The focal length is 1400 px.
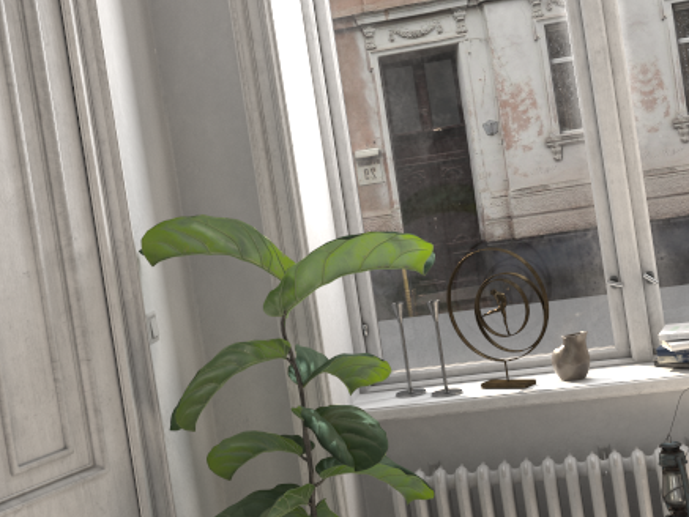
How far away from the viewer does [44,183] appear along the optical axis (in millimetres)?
3280

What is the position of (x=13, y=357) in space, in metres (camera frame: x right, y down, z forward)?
(-0.75, 0.22, 3.16)

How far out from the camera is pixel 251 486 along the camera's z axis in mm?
4144

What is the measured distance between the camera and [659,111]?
171 inches

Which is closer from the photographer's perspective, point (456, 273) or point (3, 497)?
point (3, 497)

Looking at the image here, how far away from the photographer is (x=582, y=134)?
14.4 feet

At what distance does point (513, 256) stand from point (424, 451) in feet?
2.16

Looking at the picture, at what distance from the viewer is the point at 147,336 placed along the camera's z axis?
349 cm

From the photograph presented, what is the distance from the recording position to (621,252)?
14.3 feet

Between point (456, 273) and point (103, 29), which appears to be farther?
point (456, 273)

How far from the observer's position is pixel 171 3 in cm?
402

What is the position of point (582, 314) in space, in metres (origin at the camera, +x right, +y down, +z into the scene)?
(0.74, 0.17, 4.44)

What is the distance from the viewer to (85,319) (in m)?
3.33

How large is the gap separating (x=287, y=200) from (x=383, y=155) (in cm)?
57

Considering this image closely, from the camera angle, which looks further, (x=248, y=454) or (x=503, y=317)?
(x=503, y=317)

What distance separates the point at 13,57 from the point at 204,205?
978 mm

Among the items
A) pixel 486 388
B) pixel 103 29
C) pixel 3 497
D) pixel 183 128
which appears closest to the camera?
pixel 3 497

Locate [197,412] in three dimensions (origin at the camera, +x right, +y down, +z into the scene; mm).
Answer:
(-368, 384, 3503)

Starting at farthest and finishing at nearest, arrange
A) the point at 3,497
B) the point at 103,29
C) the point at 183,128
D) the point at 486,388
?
the point at 486,388 > the point at 183,128 > the point at 103,29 > the point at 3,497

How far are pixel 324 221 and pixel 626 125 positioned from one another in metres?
0.97

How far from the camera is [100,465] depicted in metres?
3.35

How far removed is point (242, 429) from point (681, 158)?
1.57 meters

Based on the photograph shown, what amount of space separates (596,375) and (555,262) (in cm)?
39
